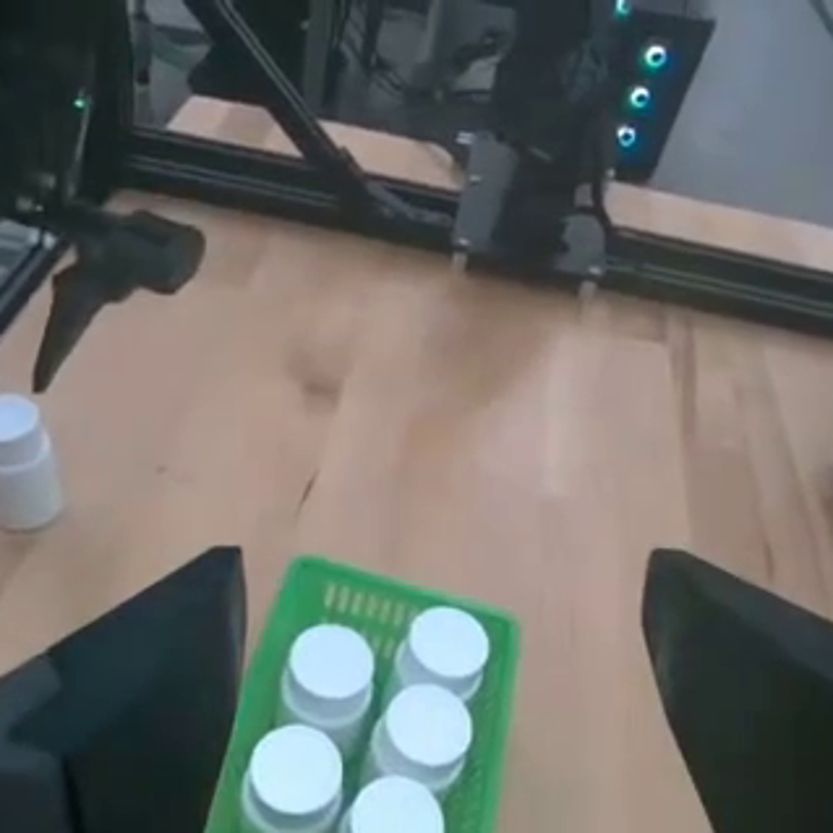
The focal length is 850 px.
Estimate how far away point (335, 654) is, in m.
0.362
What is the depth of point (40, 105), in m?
0.341
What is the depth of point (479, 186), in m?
0.713
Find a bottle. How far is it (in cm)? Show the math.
Position in the image: (291, 787)
Endpoints: (241, 801), (340, 801)
Apparent size = 340 - 241 = 99 px
Actual size ~ 3.8 cm
Depth = focal length * actual size / apparent size = 850 * 3.8 / 99 = 32.6 cm
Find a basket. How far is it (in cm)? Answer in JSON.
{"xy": [330, 591], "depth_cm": 42.2}
